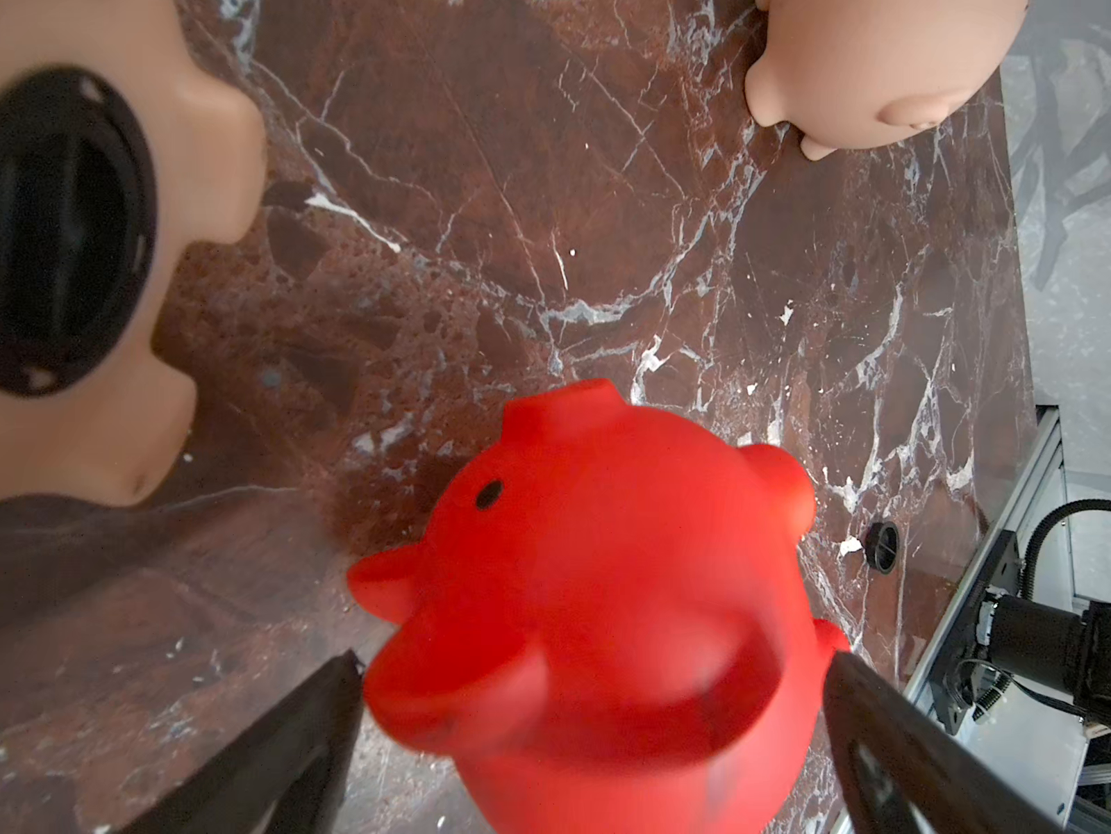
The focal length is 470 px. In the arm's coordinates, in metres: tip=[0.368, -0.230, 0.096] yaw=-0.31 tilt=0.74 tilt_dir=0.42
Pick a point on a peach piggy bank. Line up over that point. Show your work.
Peach piggy bank: at (69, 239)
Where the gripper would land: (589, 679)
Offset right in the picture ≈ -0.078 m
Offset up in the picture ≈ 0.076 m
Picture right, in the arm's axes = (cos(yaw), sin(yaw)) = (cos(-0.31), sin(-0.31)) = (0.952, -0.305)
Picture up, in the arm's axes = (-sin(yaw), cos(yaw)) = (0.305, 0.952)
Move = offset right × picture right + offset up × picture up = -0.078 × (0.952, -0.305) + 0.076 × (0.305, 0.952) = (-0.051, 0.096) m
Goal = tip + move = (0.368, -0.230) + (-0.051, 0.096) = (0.317, -0.134) m
Length of the move = √((-0.051)² + 0.096²) = 0.109 m
Lined up already (within 0.02 m)? 0.109 ≥ 0.02, so no
